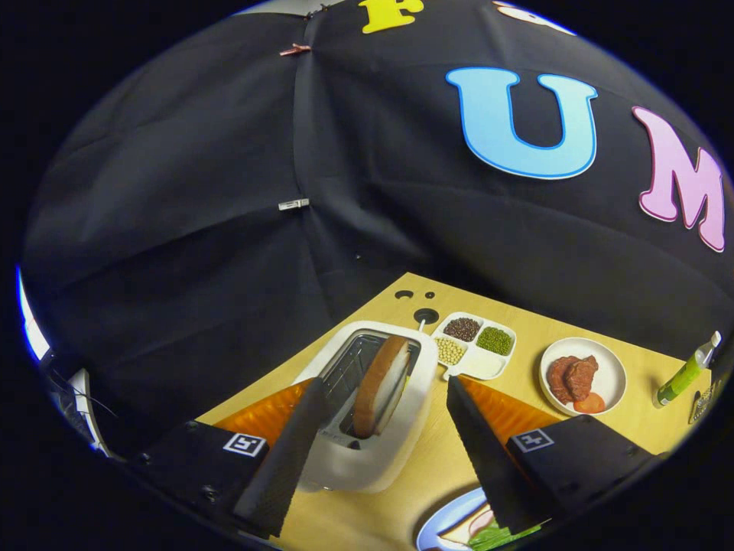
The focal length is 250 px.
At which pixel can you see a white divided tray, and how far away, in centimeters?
(481, 366), 36.9 centimeters

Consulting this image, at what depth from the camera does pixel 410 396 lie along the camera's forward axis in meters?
0.193

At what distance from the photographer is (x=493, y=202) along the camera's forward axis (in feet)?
1.591

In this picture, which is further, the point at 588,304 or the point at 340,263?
the point at 340,263

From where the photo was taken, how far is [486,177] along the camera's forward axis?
466 millimetres

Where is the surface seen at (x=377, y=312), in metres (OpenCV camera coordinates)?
(0.023, 0.097, 0.570)

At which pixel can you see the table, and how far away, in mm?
(420, 467), 227 mm

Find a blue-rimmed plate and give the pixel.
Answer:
(445, 522)

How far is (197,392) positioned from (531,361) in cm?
90.6

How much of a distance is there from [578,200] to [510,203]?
158 millimetres

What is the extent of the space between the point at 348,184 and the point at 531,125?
21.26 inches

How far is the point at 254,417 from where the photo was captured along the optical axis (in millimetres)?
91

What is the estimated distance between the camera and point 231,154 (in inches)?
20.77

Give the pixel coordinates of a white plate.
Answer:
[611, 375]

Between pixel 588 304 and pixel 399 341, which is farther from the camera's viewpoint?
pixel 588 304

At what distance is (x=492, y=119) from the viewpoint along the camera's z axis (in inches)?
14.76

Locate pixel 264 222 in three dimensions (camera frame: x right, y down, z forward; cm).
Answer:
(-30.6, -18.1, 68.6)

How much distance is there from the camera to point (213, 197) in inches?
21.35

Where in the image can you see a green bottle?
(686, 373)

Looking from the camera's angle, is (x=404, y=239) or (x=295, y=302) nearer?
(x=404, y=239)

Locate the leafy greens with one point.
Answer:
(505, 536)

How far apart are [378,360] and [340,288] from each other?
0.745 m

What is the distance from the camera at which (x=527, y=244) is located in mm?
474
